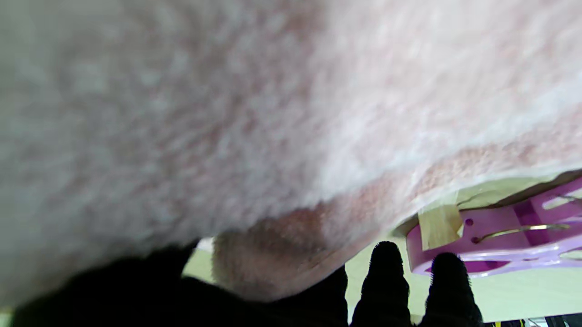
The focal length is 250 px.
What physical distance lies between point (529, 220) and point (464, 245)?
0.037 meters

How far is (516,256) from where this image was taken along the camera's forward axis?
0.457ft

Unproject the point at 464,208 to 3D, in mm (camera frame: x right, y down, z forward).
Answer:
(102, 27, 152)

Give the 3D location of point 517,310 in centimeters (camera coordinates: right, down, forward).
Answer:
(33.8, 22.5, 37.4)

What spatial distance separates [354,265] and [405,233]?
0.270 ft

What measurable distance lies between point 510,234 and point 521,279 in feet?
0.572

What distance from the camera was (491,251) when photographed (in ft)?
0.458

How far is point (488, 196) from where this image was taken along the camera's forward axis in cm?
14.2

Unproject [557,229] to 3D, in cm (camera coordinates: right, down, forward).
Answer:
(13.8, 3.4, 12.9)

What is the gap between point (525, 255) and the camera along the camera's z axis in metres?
0.139

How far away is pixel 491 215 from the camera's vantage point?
0.484 ft

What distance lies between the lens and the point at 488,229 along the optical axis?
0.475ft

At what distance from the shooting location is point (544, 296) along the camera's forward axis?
0.299m

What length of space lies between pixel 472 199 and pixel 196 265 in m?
0.264

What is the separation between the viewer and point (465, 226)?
149 mm

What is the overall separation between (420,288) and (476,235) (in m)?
0.193

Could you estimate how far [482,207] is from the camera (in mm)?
151
